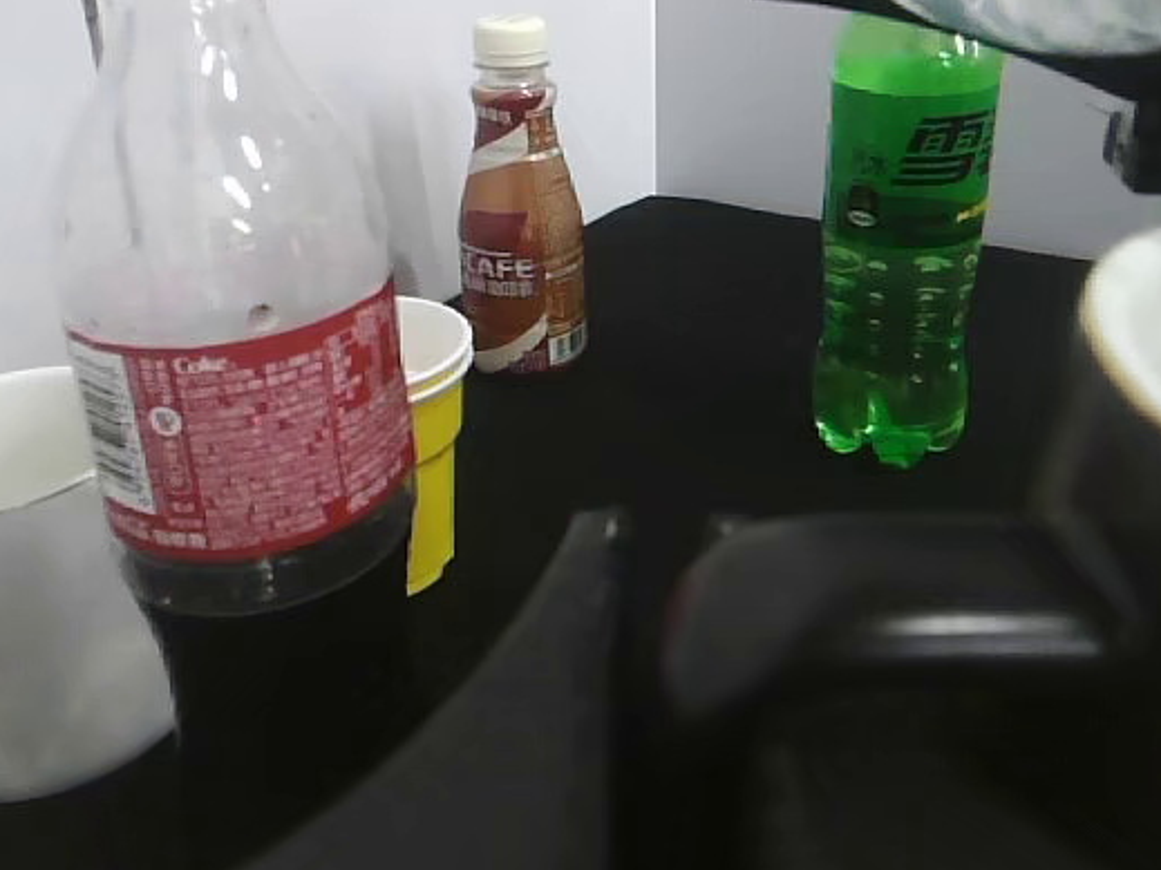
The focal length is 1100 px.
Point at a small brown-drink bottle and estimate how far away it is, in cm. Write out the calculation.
Location: (522, 235)
Opposite edges: (512, 17), (526, 373)
Size in the image = sqrt((526 - 512)**2 + (373 - 17)**2) = 356 px
True size ~ 15.8 cm
Distance = focal length * true size / size in the image = 1100 * 15.8 / 356 = 48.8 cm
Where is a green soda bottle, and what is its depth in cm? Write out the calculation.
Location: (907, 247)
Opposite edges: (821, 235), (979, 252)
Size in the image = sqrt((979 - 821)**2 + (252 - 235)**2) = 159 px
True size ~ 5.5 cm
Distance = focal length * true size / size in the image = 1100 * 5.5 / 159 = 38.1 cm
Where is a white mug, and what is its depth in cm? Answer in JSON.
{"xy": [12, 562], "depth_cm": 27.5}
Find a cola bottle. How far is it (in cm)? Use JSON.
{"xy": [238, 361], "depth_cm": 19.6}
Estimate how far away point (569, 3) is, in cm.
64.9
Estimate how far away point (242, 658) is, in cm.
22.2
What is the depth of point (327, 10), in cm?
49.4
